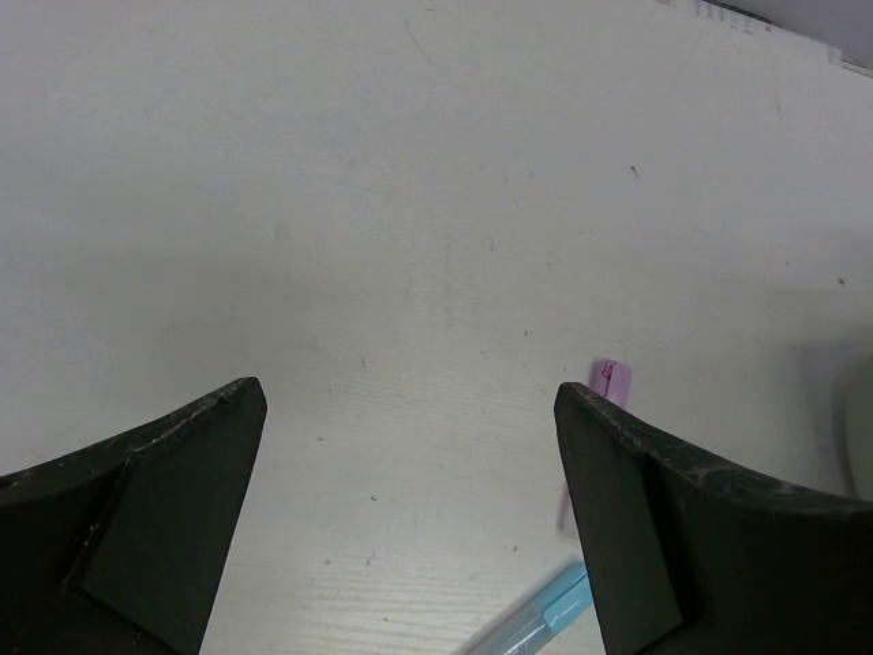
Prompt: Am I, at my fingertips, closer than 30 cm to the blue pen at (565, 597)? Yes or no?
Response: yes

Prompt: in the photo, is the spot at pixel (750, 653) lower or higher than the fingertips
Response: lower

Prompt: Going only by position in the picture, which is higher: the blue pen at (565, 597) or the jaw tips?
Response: the jaw tips

